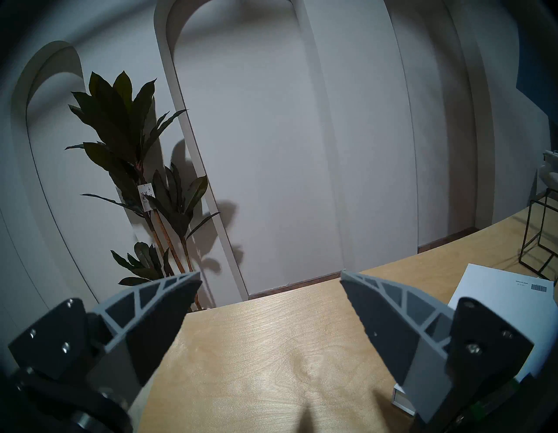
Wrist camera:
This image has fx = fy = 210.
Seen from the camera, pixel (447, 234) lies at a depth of 64 in.
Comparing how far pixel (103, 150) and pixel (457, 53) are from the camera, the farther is pixel (457, 53).
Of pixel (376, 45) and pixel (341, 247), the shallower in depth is pixel (376, 45).
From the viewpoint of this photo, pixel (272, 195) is 56 in away.
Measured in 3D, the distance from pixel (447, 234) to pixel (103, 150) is 95 in.
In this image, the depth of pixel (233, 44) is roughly 44 in.
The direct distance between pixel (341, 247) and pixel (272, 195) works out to 26 in.
